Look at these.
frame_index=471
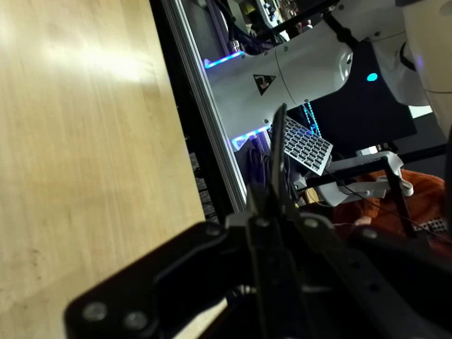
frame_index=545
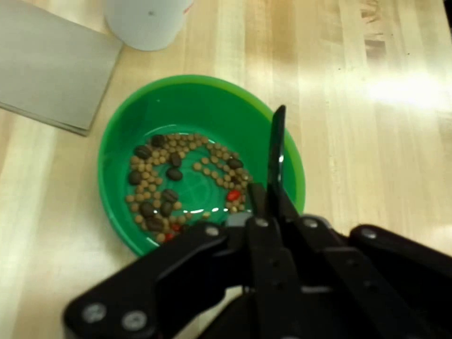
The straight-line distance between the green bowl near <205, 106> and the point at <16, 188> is 132 millimeters.
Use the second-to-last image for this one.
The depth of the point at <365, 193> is 1091 millimeters.
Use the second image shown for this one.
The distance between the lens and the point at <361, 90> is 338 millimeters.
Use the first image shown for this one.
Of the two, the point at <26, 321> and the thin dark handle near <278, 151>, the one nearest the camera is the point at <26, 321>.
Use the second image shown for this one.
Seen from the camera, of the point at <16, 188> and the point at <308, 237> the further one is the point at <16, 188>.
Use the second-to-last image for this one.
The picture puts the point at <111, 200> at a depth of 188 millimeters.
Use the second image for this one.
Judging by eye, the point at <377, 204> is 300 millimeters from the camera.
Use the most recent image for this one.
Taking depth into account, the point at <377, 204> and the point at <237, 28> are 195 millimeters apart.
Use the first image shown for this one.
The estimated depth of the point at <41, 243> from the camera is 142 millimeters.
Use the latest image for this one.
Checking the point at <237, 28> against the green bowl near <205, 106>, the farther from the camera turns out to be the point at <237, 28>.
